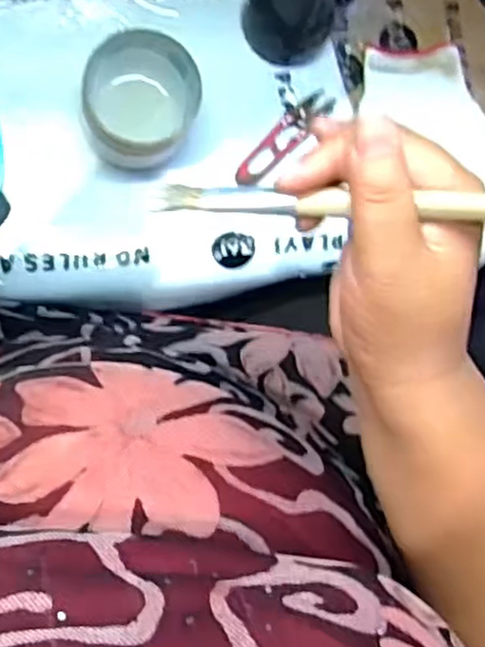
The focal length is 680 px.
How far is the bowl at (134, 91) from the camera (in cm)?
48.9
